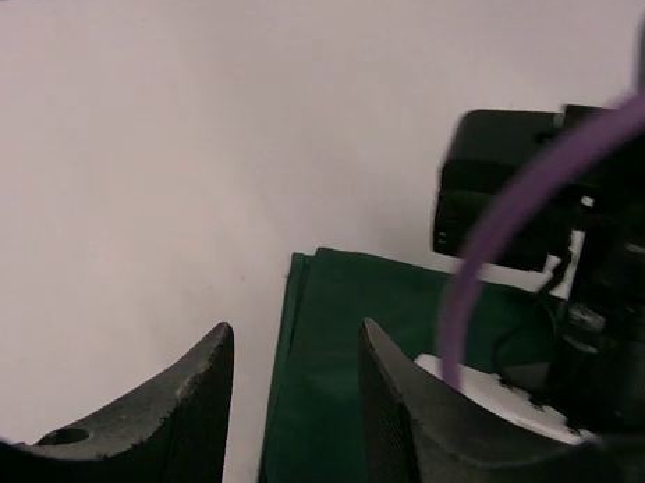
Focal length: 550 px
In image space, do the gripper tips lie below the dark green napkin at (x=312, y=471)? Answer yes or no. No.
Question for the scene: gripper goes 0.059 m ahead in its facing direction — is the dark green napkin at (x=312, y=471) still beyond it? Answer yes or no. No.
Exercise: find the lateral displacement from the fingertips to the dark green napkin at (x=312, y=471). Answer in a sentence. The lateral shift required before the jaws line up with the dark green napkin at (x=312, y=471) is 1 cm right.
